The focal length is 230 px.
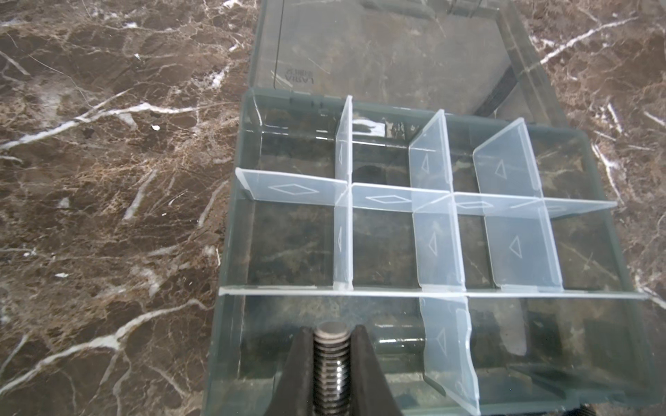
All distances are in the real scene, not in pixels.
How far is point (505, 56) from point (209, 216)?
0.372 m

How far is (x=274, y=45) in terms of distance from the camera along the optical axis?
9.42 inches

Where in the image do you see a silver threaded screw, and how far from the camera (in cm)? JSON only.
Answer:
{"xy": [331, 363], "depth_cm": 7.2}

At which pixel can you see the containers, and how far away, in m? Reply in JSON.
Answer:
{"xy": [438, 231], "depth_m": 0.174}

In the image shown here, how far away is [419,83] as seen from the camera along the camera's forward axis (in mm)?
257

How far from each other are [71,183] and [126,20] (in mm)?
155

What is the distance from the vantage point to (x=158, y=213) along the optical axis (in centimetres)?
18.5

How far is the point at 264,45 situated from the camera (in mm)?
238

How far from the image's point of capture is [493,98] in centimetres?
26.6

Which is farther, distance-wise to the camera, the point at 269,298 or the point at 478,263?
the point at 478,263

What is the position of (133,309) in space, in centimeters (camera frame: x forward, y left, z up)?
(16.6, 14.1, -6.8)

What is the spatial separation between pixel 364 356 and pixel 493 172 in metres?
0.212

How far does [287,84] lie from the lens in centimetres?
23.0

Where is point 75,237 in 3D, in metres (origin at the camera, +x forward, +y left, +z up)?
(0.172, 0.189, -0.021)

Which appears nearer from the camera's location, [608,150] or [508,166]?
[508,166]

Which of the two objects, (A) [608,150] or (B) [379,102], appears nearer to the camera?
(B) [379,102]

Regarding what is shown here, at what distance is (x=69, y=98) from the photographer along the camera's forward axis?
0.643 feet

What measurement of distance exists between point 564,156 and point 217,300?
0.312m

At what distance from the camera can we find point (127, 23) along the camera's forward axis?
0.727ft
